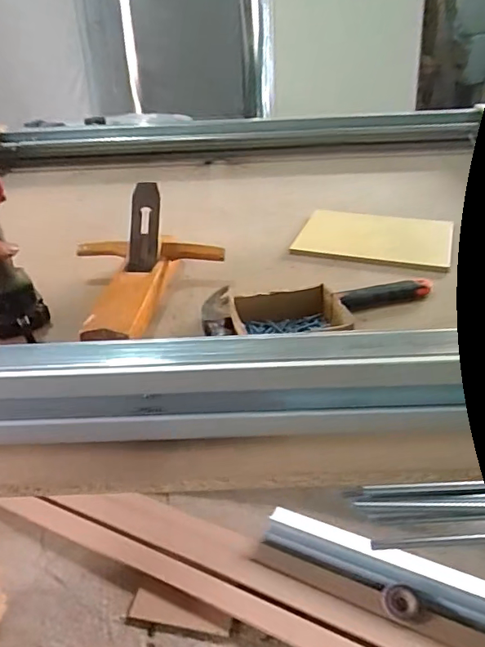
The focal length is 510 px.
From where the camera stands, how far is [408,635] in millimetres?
1214

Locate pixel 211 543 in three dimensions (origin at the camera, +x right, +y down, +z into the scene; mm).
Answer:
(-88, 618, 1446)

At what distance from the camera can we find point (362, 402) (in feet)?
1.60

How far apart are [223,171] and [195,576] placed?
1.06 meters

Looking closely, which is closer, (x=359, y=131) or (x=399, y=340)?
(x=399, y=340)

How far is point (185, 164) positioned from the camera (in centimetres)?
136.7

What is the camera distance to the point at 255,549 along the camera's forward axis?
142.0 cm

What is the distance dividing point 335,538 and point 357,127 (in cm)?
110.4

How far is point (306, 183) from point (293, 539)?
954mm

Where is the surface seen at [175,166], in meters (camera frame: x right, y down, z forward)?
(-0.174, -0.412, 1.348)

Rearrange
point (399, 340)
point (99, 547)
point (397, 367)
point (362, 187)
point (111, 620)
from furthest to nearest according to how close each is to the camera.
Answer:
point (99, 547) > point (111, 620) > point (362, 187) > point (399, 340) > point (397, 367)

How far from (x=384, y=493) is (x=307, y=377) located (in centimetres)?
84.4

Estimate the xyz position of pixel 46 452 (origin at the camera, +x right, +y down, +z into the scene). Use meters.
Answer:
(-0.186, 0.122, 0.489)

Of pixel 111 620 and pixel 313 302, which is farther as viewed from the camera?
pixel 111 620

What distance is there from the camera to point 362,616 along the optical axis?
126.0 centimetres

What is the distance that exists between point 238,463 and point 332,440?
0.09 metres

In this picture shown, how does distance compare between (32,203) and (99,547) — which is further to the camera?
(99,547)

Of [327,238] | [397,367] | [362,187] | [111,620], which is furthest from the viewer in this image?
[111,620]

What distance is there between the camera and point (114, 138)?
1.34 metres

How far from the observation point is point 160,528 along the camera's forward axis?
1.49m

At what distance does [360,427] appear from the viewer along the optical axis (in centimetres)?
49.0

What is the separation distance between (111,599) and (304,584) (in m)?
0.50

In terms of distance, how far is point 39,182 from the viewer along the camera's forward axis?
128.1 centimetres
